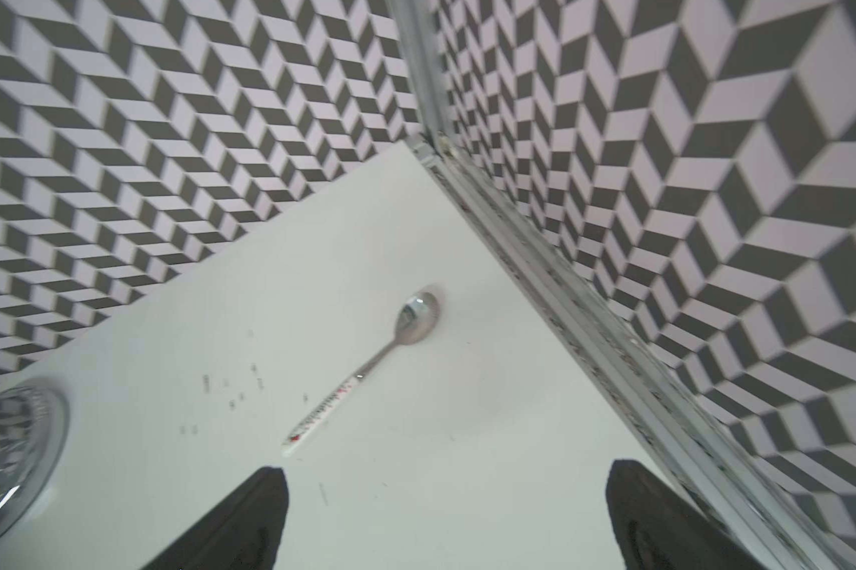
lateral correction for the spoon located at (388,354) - left
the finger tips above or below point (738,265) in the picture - below
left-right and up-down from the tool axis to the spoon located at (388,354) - left by 0.030 meters, then down by 0.113 meters
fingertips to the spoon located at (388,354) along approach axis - 0.190 meters
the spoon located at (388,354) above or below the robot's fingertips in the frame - above
